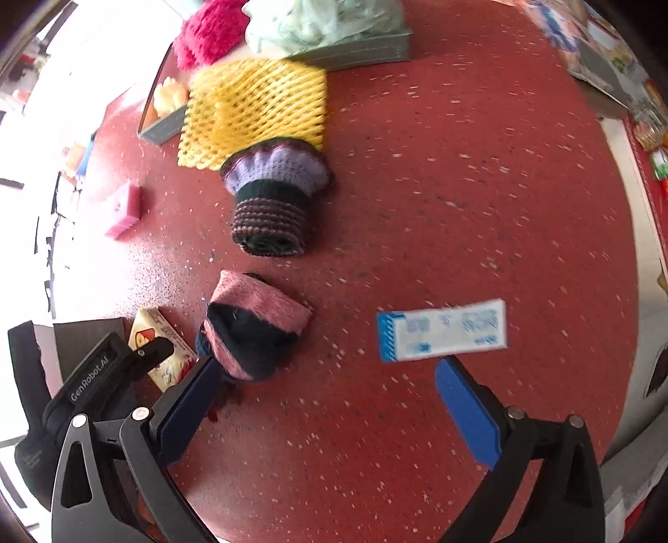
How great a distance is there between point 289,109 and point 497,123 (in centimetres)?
16.6

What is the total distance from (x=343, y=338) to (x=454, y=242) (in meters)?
0.097

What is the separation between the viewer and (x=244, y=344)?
144mm

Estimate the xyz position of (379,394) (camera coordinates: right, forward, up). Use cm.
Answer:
(3.5, 16.1, -7.4)

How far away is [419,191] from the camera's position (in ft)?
0.517

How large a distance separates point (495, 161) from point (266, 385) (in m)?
0.241

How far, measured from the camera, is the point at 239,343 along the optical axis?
0.144m

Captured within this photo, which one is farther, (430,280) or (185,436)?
(430,280)

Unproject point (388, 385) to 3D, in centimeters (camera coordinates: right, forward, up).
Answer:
(4.0, 15.9, -6.7)

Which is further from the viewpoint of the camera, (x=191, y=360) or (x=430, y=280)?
(x=191, y=360)

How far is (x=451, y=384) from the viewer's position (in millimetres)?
89

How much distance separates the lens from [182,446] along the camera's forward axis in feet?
0.214

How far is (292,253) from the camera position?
178 mm

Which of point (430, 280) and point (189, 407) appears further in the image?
point (430, 280)

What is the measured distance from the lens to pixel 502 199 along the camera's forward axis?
0.142 metres

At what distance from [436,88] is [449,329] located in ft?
0.632

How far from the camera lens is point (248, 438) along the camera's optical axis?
0.186 metres
